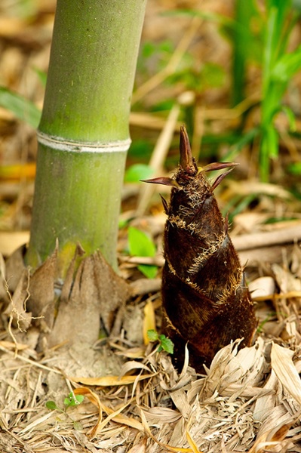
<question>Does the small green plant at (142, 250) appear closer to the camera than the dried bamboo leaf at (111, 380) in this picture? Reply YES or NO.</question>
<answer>NO</answer>
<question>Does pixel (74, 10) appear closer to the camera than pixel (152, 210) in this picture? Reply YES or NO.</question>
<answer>YES</answer>
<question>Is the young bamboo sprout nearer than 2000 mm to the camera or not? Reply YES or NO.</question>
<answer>YES</answer>
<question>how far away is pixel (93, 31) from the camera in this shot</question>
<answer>about 749 mm</answer>
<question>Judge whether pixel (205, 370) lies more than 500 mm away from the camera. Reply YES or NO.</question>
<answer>YES</answer>
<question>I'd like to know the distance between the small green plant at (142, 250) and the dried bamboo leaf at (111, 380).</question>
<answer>about 181 mm</answer>
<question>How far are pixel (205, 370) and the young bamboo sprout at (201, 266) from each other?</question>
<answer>about 112 mm</answer>
